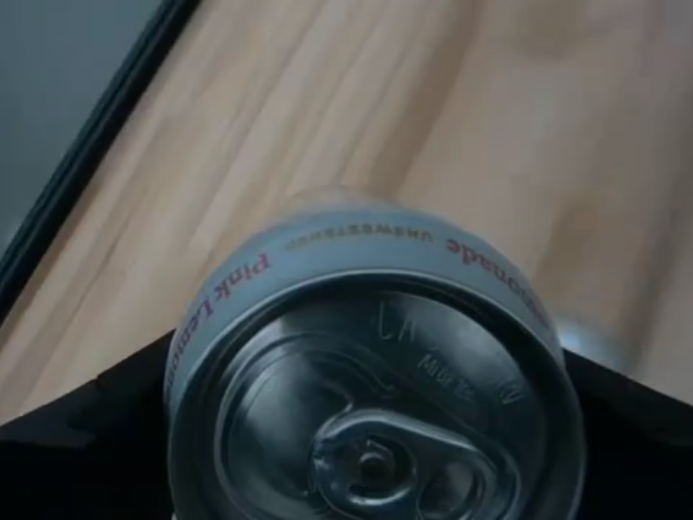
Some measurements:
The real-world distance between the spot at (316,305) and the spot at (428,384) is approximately 20 mm.
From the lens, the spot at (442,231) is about 75 mm away.
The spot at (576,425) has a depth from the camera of 74 mm.
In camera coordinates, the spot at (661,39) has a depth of 355 mm.
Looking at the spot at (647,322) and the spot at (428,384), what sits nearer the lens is the spot at (428,384).
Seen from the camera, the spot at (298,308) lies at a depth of 67 mm.
